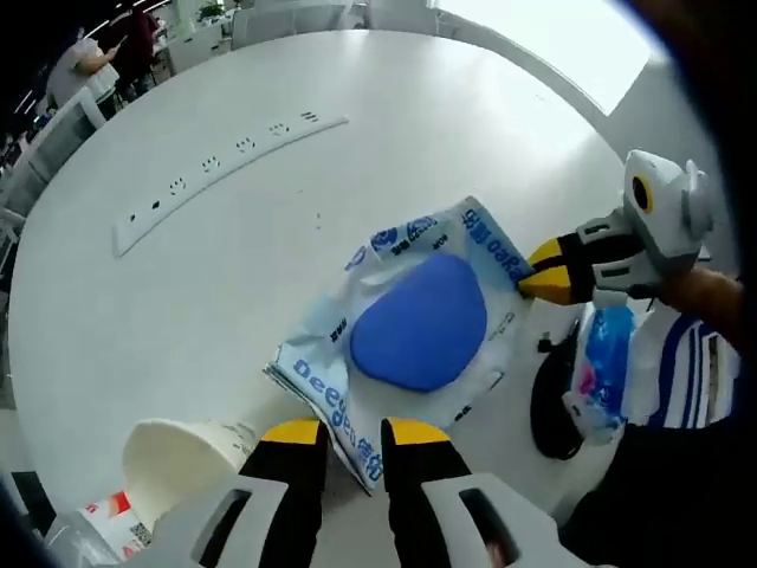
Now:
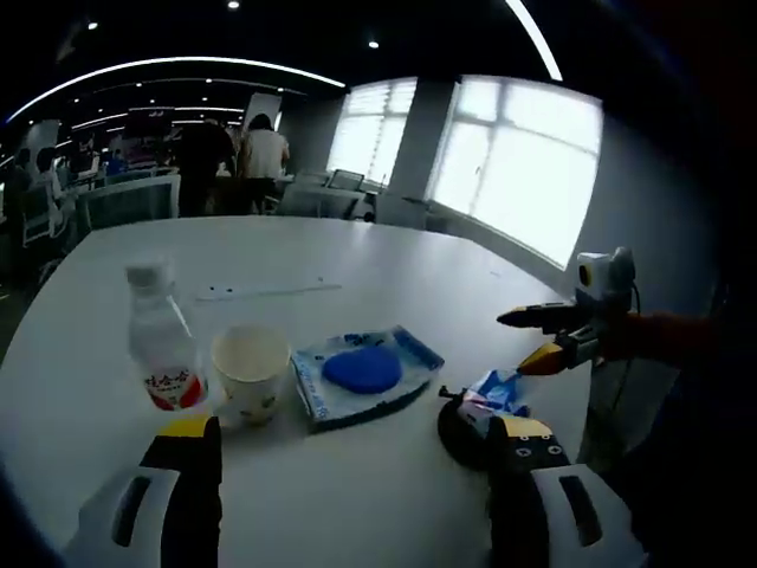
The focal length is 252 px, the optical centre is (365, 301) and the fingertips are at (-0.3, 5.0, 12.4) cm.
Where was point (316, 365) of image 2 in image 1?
[336, 355]
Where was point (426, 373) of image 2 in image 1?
[517, 308]
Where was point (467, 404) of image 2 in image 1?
[574, 389]
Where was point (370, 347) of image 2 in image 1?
[426, 257]
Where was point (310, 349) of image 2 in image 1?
[317, 316]
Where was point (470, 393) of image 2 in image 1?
[578, 360]
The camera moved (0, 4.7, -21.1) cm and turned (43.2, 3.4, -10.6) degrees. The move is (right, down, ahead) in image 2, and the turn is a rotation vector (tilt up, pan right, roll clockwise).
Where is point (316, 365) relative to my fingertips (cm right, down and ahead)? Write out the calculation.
In image 1: (336, 355)
Lens distortion: small
Without the rotation = (336, 355) rotated by (-43.2, -3.4, 10.6) degrees = (251, 650)
Parallax in y = 650 - 365 = 285 px
Pixels from centre = 650 - 301 = 349 px
Depth = (focal length * move down - pixels from centre * move ahead) / parallax = (252 * 4.7 - 349 * (-21.1)) / 285 = (1184.4 - (-7363.9)) / 285 = 8548.3 / 285 = 30.0 cm
Right of the camera ≈ -6.0 cm
Down from the camera ≈ 7.9 cm
From the fingertips = (right, down, depth) - fingertips = (-6.0, 7.9, 30.0) - (-0.3, 5.0, 12.4) = (-5.7, 2.9, 17.6) cm
Between the fingers? no
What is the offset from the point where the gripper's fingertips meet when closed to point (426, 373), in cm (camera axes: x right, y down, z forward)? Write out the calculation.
In image 1: (517, 308)
Lens distortion: significant, but it mostly cancels in the depth
Without the rotation = (517, 308) rotated by (-43.2, -3.4, 10.6) degrees = (533, 591)
Parallax in y = 591 - 373 = 218 px
Pixels from centre = 591 - 301 = 290 px
Depth = (focal length * move down - pixels from centre * move ahead) / parallax = (252 * 4.7 - 290 * (-21.1)) / 218 = (1184.4 - (-6119)) / 218 = 7303.4 / 218 = 33.5 cm
Right of the camera ≈ 8.5 cm
Down from the camera ≈ 10.1 cm
From the fingertips = (right, down, depth) - fingertips = (8.5, 10.1, 33.5) - (-0.3, 5.0, 12.4) = (8.8, 5.1, 21.1) cm
Between the fingers? no
